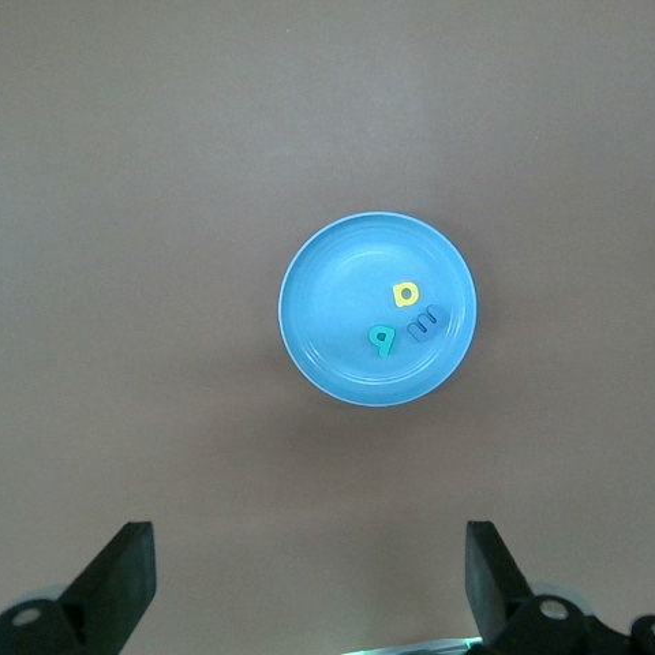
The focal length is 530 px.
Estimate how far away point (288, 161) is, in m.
0.519
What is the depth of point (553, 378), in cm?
56.6
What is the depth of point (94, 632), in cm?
11.5
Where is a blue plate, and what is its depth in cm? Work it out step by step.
Pixel: (378, 303)
Edges: (279, 309), (475, 309)
Span in pixels = 475 − 279 = 196 px
Physical span ≈ 19.5 cm
Depth = focal length × physical span / span in pixels = 530 × 19.5 / 196 = 52.7 cm
